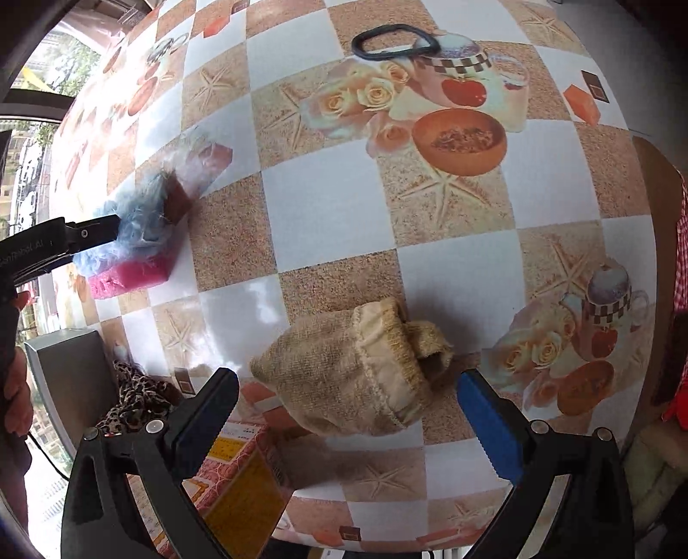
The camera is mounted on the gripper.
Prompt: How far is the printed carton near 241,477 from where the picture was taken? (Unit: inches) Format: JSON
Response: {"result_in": 5.0}

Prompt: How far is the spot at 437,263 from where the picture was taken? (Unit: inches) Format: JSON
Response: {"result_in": 5.0}

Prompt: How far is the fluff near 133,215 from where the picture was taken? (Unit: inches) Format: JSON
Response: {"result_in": 5.0}

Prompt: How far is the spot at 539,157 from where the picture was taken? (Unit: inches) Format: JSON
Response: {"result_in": 4.0}

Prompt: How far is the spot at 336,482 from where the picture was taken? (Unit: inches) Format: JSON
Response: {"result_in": 6.6}

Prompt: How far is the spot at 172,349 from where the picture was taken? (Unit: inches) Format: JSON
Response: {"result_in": 7.0}

